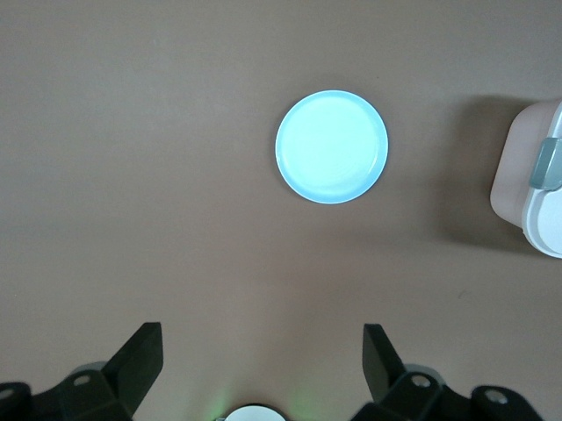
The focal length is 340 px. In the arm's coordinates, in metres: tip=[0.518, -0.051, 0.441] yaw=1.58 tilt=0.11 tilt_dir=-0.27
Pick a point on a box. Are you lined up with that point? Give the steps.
Box: at (530, 189)
Spot straight below the gripper: (285, 201)
Gap right in the picture ≈ 0.328 m
Gap up in the picture ≈ 0.036 m
Picture right, in the arm's axes = (cos(yaw), sin(yaw)) = (cos(1.58), sin(1.58)) = (-0.009, 1.000)
Picture up, in the arm's axes = (-sin(yaw), cos(yaw)) = (-1.000, -0.009)
Move = gap right × picture right + gap up × picture up = 0.328 × (-0.009, 1.000) + 0.036 × (-1.000, -0.009) = (-0.039, 0.328) m
Goal = tip + move = (0.518, -0.051) + (-0.039, 0.328) = (0.479, 0.277) m
Length of the move = √((-0.039)² + 0.328²) = 0.330 m
Lined up (within 0.02 m)? 0.330 ≥ 0.02, so no
